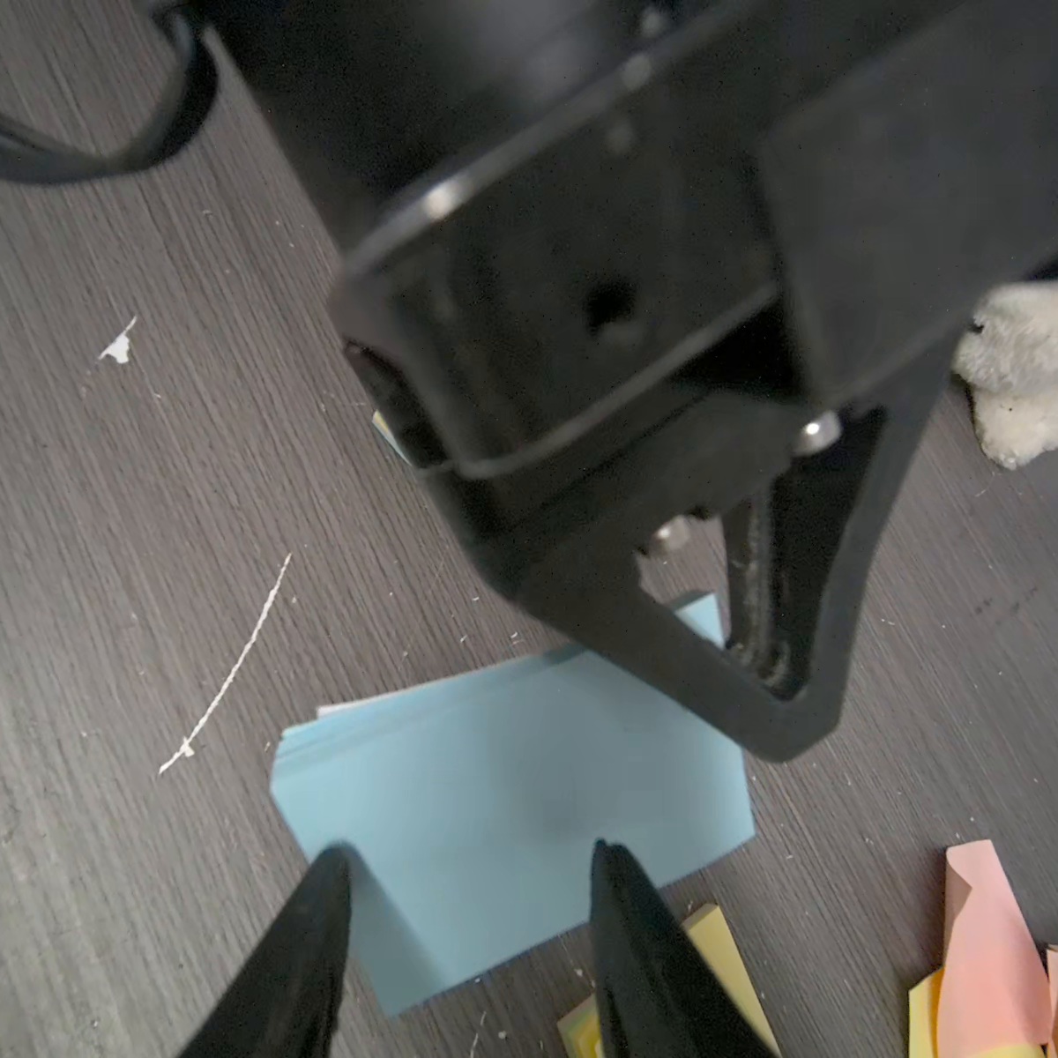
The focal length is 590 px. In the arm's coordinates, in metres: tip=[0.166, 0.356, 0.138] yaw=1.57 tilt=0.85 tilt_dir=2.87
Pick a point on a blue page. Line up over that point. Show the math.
Blue page: pixel (500, 765)
Where the gripper would land: (483, 870)
Error right in the picture ≈ 0.001 m
Error up in the picture ≈ 0.015 m
Picture right, in the arm's axes = (cos(yaw), sin(yaw)) = (cos(1.57), sin(1.57)) = (0.001, 1.000)
Picture up, in the arm's axes = (-sin(yaw), cos(yaw)) = (-1.000, 0.001)
Move = error right * picture right + error up * picture up = 0.001 * (0.001, 1.000) + 0.015 * (-1.000, 0.001) = (-0.015, 0.001) m
Goal = tip + move = (0.166, 0.356) + (-0.015, 0.001) = (0.151, 0.357) m
Distance to move = sqrt((-0.015)^2 + 0.001^2) = 0.015 m
Already lined up (within 0.02 m)? 0.015 < 0.02, so yes
